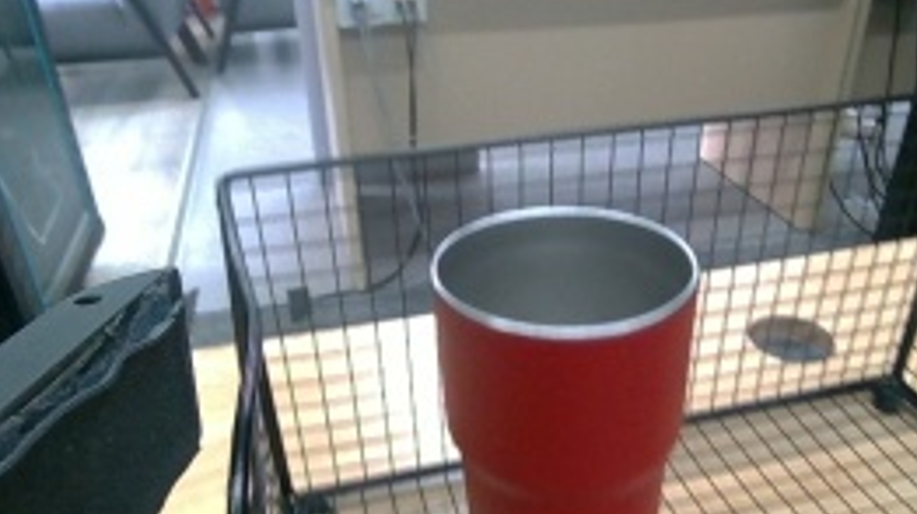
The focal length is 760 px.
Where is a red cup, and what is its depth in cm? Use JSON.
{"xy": [565, 281], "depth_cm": 28.2}
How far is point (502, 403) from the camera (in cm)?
22.8
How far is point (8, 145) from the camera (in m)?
1.380
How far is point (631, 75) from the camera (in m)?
1.650
